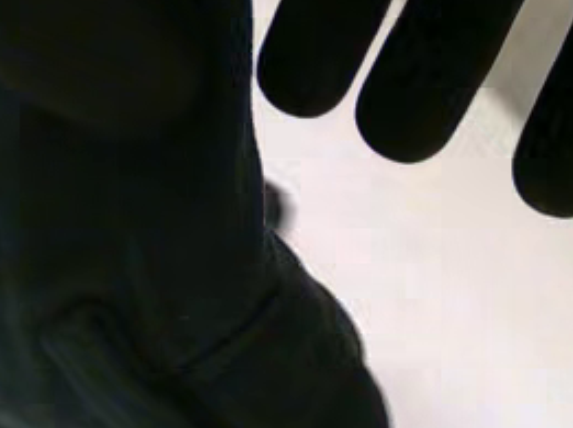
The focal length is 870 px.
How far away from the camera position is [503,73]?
2.497 ft

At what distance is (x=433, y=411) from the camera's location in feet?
1.453

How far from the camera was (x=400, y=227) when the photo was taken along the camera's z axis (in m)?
0.549

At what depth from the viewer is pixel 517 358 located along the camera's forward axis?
517mm

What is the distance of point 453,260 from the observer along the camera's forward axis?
1.834 feet

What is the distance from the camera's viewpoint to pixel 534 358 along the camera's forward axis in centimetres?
52.7
